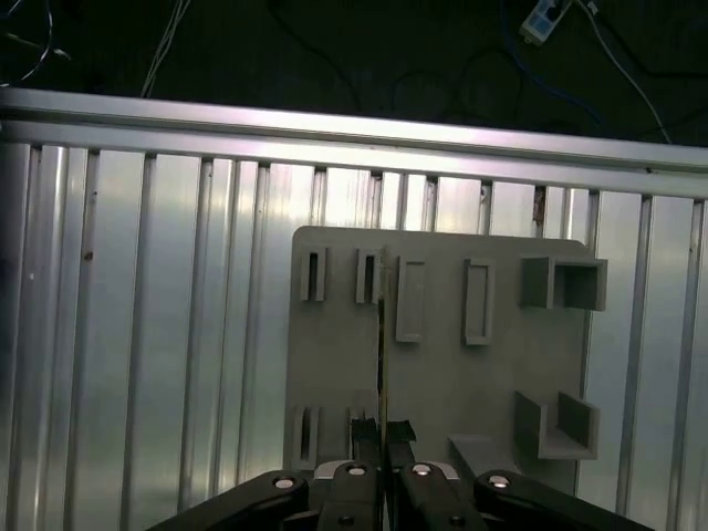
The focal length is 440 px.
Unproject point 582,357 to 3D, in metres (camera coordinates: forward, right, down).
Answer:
(0.316, 0.166, 0.063)

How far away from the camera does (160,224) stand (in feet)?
1.001

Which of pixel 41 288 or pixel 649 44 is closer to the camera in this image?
pixel 41 288

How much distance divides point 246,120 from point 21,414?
0.849ft

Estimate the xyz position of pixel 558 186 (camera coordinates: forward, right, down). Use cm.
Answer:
(31.5, 14.8, -6.1)

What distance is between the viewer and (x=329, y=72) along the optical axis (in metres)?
1.121

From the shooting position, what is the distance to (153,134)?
0.304 metres

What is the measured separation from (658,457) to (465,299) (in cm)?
19.0

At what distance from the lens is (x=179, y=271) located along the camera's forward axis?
1.002 ft

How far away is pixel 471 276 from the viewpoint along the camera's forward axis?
0.295m

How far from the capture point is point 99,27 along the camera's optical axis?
1118mm

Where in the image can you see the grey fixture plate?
(465, 377)

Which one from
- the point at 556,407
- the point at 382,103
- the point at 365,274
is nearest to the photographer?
the point at 365,274

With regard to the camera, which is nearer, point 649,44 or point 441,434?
point 441,434

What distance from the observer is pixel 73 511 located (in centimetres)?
30.5

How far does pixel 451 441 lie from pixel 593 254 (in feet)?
0.554

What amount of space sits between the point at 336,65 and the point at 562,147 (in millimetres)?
941

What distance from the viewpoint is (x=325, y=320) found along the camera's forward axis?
0.300 meters
